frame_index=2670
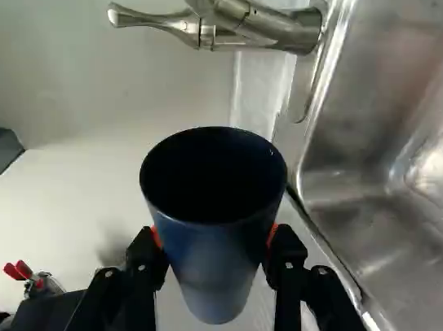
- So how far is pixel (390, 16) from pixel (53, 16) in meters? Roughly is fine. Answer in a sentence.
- Measured point to point, pixel (390, 16) and pixel (53, 16) are 0.47 metres apart.
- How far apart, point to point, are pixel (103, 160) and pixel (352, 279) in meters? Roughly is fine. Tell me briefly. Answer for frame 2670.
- The straight-line distance between pixel (103, 160) and pixel (352, 279) is 0.50 metres.
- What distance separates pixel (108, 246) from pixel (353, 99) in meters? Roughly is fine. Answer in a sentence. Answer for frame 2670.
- Measured point to point, pixel (108, 246) and pixel (353, 99) are 0.72 metres apart.
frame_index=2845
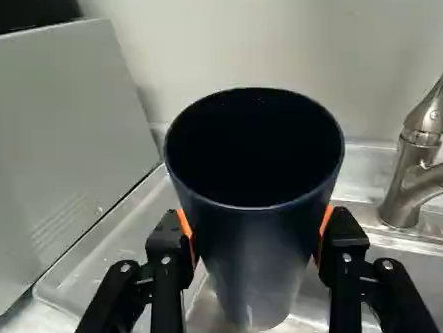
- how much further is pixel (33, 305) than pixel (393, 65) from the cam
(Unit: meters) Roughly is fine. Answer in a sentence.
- The difference in camera distance, pixel (33, 305) minus pixel (393, 65), is 0.05 metres.
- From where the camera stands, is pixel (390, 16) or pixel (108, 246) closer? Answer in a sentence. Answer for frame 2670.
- In the depth comparison of pixel (390, 16) and pixel (108, 246), the closer one is pixel (390, 16).
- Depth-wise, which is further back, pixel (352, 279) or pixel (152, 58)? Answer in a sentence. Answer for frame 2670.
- When pixel (352, 279) and pixel (152, 58) are compared by camera distance, the farther is pixel (152, 58).
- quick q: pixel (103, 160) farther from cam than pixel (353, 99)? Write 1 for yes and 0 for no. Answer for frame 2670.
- 1
